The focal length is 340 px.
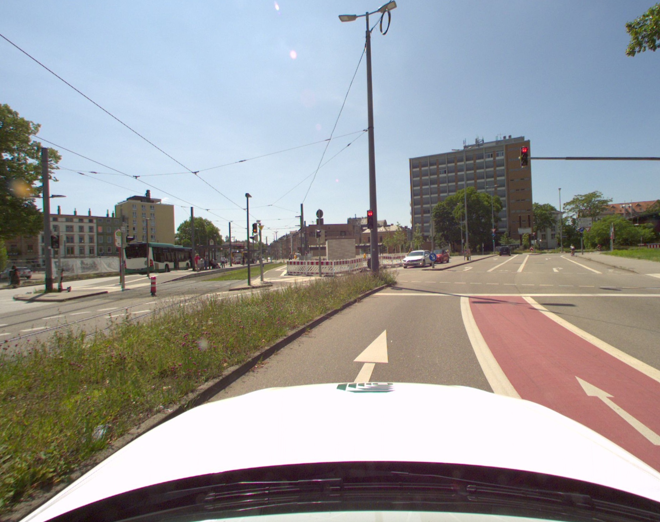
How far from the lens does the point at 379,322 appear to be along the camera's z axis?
287 inches

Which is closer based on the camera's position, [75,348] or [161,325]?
[75,348]

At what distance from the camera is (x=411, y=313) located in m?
8.34

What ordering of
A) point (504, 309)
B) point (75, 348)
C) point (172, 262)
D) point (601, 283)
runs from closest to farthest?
point (75, 348) → point (504, 309) → point (601, 283) → point (172, 262)

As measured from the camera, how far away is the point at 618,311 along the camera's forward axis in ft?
25.2

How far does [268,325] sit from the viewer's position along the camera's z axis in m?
6.02

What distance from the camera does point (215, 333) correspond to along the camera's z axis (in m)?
5.55

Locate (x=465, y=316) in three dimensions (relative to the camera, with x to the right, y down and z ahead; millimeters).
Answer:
(3118, 1260, 7676)

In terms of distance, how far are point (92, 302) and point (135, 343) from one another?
1125 centimetres

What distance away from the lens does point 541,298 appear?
33.0ft

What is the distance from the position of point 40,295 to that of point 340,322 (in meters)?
16.6

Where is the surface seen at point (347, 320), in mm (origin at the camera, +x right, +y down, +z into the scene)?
(434, 1298, 7694)

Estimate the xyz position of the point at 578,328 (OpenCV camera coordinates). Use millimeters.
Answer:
(4796, 1273, 6265)

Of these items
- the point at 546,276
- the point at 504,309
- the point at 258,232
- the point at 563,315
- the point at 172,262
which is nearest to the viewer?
the point at 563,315

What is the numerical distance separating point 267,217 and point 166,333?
1630cm

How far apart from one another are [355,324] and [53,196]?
1872 cm

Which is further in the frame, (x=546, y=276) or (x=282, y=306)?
(x=546, y=276)

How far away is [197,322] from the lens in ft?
19.1

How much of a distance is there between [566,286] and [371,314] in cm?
933

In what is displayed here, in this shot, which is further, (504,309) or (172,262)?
(172,262)

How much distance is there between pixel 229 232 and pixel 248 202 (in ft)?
135

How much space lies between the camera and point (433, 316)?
25.6 ft

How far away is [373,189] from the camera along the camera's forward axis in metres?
15.1
